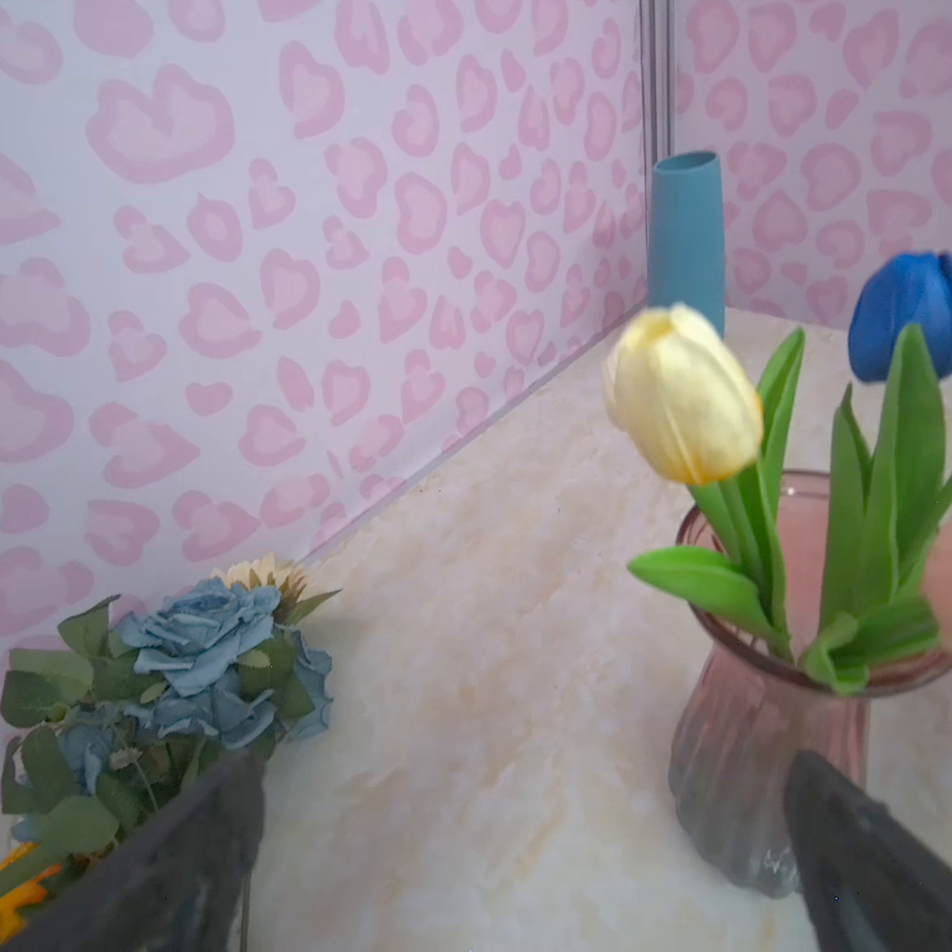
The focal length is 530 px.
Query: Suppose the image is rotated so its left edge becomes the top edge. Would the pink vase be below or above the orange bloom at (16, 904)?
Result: Below.
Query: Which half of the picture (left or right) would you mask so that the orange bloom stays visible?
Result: Right.
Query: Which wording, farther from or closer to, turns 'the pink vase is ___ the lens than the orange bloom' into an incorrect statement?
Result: Farther from.
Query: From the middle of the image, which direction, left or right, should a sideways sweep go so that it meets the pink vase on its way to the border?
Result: Right.
